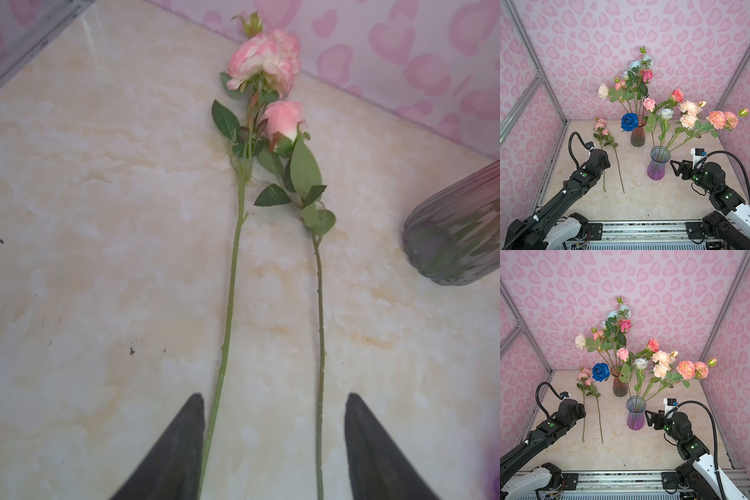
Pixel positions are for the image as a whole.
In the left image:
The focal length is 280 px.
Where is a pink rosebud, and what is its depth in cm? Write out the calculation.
Location: (283, 121)
Edges: (267, 119), (300, 121)
Size in the image = sqrt((300 - 267)**2 + (121 - 119)**2) = 33 px
Physical size ~ 4.0 cm
Distance from the camera = focal length * physical size / size in the image = 280 * 4.0 / 33 = 33.9 cm
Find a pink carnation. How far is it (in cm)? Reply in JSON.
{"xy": [266, 56], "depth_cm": 32.1}
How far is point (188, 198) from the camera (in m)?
0.302
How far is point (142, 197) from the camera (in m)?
0.288
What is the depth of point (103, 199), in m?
0.278
